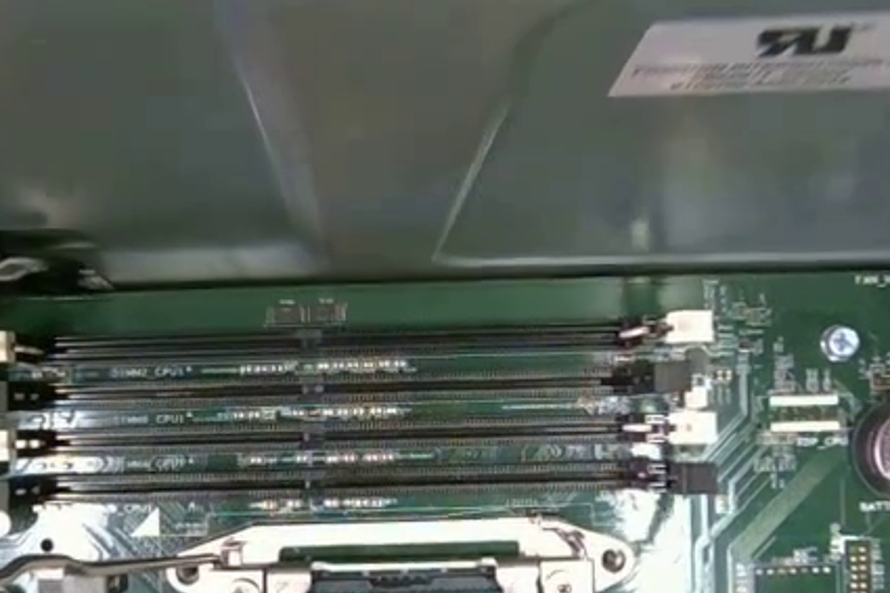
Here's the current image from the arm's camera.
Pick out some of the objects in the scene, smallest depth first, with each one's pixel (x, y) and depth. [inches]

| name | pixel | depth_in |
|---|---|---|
| black memory slot | [671, 376] | 6.6 |
| black memory slot | [553, 336] | 7.1 |
| black memory slot | [319, 434] | 7.2 |
| silver screw | [840, 344] | 7.2 |

